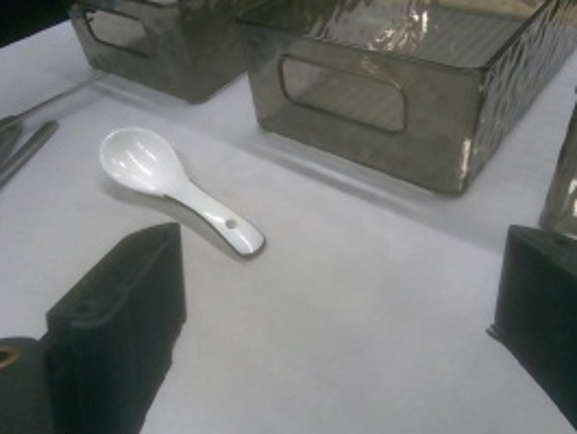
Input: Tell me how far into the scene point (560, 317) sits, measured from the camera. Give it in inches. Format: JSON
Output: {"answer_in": 3.2}
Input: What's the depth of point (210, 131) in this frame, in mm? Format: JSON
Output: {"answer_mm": 339}
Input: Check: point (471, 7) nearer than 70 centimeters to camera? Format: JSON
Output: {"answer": true}
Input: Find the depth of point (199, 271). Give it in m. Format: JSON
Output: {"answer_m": 0.244}
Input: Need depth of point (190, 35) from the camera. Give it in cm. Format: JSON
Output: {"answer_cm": 33.6}
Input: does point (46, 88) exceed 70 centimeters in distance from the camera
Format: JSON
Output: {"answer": false}
